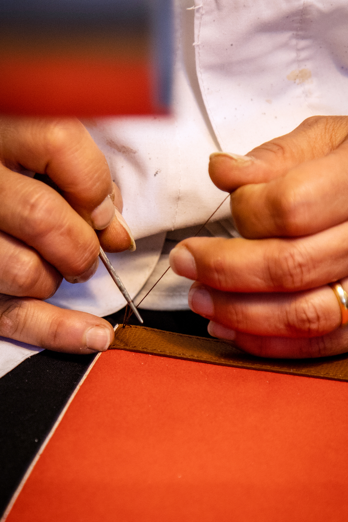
(1) From this vantage point, how far off is the dark brown thread?
a) 1.9 in
b) 15.6 in
c) 7.7 in
d) 3.8 in
Solution: c
(2) What's the distance between the dark brown thread at (158, 281) and the pointed steel needle at (119, 283)?
a) 1.1 in
b) 2.3 in
Solution: a
(3) the depth at the pointed steel needle?
a) 12.8 in
b) 3.5 in
c) 6.7 in
Solution: c
